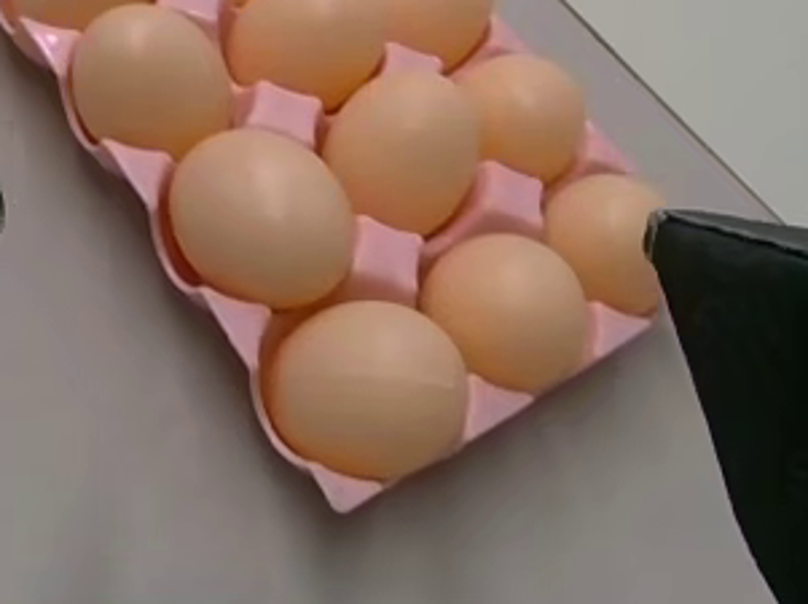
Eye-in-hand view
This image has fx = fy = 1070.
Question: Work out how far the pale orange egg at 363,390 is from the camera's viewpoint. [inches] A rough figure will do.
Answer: 9 in

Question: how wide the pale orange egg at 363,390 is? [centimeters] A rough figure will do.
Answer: 4 cm

